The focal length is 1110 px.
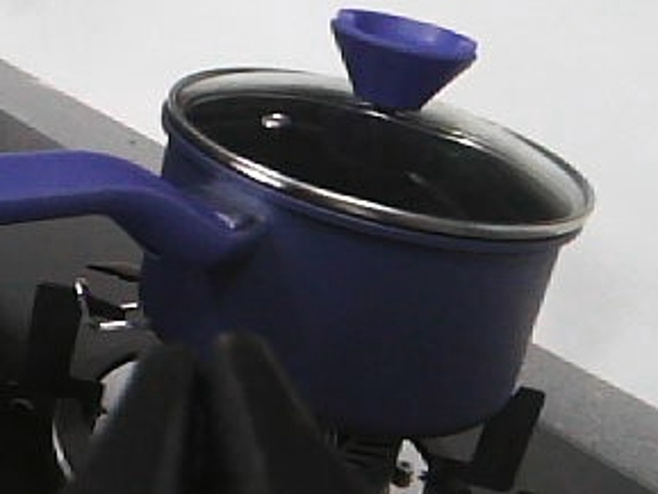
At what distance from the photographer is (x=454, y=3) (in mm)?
709

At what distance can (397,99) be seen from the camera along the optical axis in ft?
1.411

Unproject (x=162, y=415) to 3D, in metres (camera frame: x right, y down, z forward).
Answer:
(-0.014, 0.014, 0.095)

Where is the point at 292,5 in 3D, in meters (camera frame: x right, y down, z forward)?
(-0.025, -0.172, 0.787)

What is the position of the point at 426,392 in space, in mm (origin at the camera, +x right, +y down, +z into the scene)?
(33, 49, 395)

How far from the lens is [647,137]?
0.653 meters

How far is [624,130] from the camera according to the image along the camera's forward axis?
0.660 metres

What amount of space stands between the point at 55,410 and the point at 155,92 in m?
0.454

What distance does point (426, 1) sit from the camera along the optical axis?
720 mm

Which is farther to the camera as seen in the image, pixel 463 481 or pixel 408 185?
pixel 463 481

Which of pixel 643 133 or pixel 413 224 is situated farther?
pixel 643 133

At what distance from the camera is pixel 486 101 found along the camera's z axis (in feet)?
2.314

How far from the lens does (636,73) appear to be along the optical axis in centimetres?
64.9

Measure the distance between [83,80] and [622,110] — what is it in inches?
18.52

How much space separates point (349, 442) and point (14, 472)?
0.132m

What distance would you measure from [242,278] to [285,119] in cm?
7.6

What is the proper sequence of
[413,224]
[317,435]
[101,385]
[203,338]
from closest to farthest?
[317,435], [413,224], [203,338], [101,385]

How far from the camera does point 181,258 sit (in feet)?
1.137

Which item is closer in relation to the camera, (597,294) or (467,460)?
(467,460)

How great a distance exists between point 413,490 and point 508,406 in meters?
0.055

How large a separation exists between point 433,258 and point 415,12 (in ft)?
1.268

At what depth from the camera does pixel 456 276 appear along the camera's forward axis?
37.9cm

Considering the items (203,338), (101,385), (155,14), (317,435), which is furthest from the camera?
(155,14)
